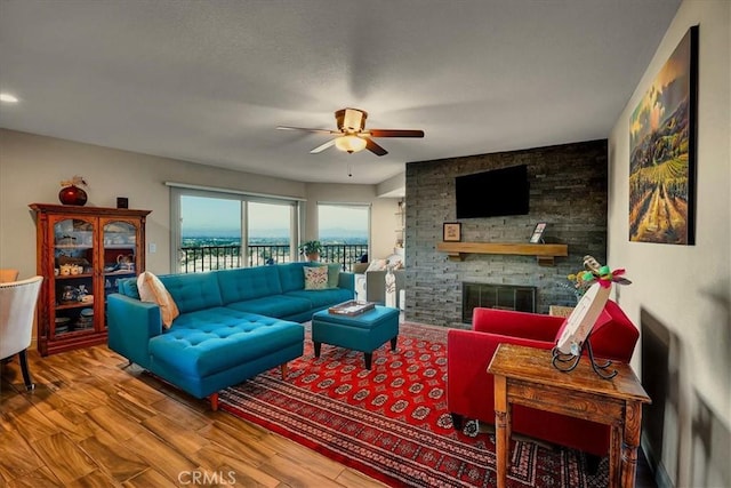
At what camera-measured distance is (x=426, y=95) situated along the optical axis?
8.14 ft

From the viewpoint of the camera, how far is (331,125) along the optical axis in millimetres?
3139

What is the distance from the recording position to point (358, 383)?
2801 millimetres

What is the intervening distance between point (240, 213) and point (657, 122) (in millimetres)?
5382

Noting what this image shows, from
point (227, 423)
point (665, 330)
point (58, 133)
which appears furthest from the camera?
point (58, 133)

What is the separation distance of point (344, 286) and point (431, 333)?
59.3 inches

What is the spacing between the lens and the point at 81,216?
12.0 feet

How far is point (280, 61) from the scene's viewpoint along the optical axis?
6.59 feet

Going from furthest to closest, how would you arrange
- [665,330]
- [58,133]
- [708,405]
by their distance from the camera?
[58,133] > [665,330] > [708,405]

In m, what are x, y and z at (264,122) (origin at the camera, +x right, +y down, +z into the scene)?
(-0.95, -1.14, 3.12)

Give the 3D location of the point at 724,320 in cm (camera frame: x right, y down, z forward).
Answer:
(129, 28, 120)

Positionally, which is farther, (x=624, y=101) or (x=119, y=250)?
(x=119, y=250)

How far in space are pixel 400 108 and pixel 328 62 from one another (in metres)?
0.88

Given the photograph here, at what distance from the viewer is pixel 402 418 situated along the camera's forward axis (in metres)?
2.28

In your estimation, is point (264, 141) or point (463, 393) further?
point (264, 141)

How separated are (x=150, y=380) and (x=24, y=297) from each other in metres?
1.10

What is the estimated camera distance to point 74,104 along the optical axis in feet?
8.87

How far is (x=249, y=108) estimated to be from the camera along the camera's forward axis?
9.05 feet

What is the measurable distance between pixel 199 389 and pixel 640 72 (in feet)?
11.6

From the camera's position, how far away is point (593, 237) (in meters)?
3.76

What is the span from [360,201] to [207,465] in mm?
5568

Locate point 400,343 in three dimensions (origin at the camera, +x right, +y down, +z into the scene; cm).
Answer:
(40, 115, 386)

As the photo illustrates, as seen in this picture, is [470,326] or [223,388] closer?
[223,388]
